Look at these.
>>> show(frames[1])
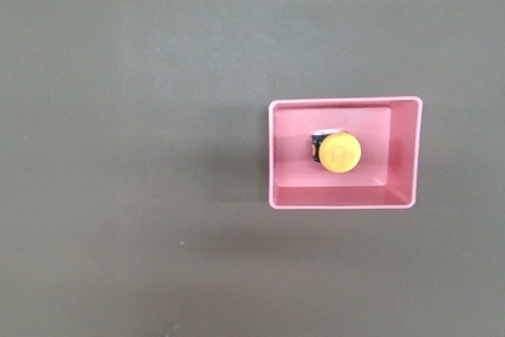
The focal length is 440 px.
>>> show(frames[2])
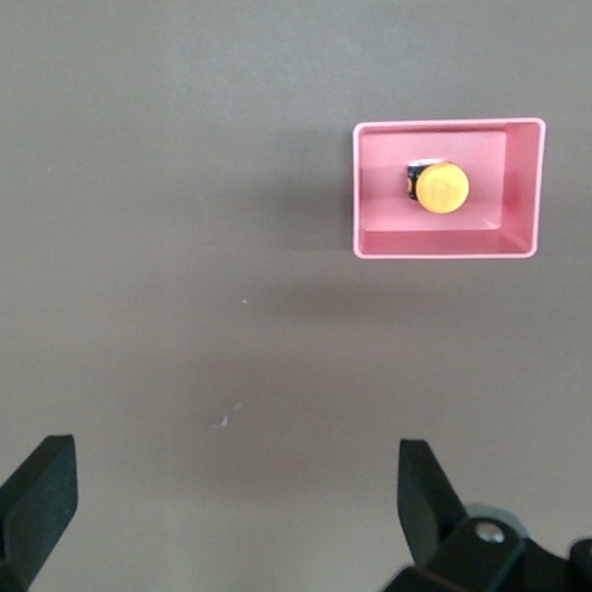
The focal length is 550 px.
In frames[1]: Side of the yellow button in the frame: right.
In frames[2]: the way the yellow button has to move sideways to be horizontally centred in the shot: left.
